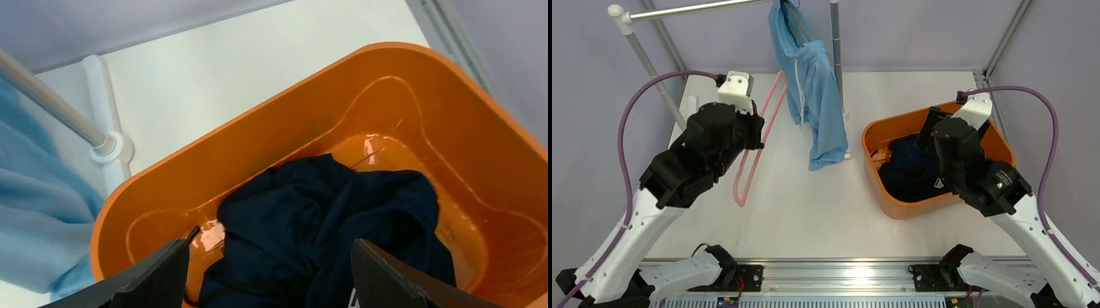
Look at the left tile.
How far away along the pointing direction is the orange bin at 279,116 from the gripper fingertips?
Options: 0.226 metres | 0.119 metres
0.226 metres
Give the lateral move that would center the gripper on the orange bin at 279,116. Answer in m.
0.009 metres to the right
